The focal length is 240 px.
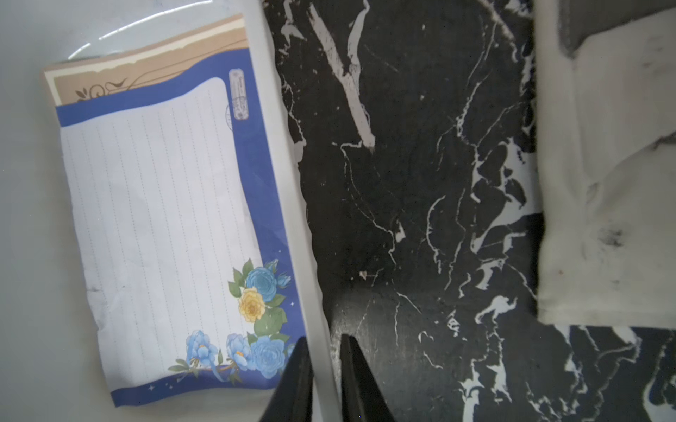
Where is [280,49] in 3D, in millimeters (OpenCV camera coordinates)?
(-27, -86, 133)

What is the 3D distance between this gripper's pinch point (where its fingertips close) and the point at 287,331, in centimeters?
4.0

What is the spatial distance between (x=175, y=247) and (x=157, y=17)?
0.375 feet

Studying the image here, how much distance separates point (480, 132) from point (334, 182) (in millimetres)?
81

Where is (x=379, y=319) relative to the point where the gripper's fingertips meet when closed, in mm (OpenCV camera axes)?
(30, 7, 43)

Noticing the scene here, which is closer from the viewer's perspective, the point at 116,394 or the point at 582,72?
the point at 582,72

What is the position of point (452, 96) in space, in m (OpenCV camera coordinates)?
(0.066, -0.058, 0.126)

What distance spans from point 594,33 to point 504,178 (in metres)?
0.070

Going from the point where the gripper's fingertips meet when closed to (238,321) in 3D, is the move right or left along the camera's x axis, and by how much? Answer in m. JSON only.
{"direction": "left", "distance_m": 0.050}

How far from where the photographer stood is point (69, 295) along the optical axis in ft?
0.404

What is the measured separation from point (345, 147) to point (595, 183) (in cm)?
12.4

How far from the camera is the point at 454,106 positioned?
0.413 ft

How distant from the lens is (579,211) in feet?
0.383

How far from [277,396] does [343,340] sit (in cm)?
3.2

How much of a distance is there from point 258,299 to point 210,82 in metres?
0.112

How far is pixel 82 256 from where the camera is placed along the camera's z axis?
13.1 centimetres

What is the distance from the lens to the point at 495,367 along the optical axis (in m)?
0.133

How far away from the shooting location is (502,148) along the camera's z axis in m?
0.125

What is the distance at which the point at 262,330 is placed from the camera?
13.0 centimetres

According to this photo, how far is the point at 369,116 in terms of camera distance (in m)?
0.131

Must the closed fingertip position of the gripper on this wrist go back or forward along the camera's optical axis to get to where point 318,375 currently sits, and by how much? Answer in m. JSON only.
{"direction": "back", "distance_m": 0.018}

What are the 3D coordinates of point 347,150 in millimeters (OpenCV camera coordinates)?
(11, -33, 133)

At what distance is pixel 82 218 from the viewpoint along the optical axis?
131mm
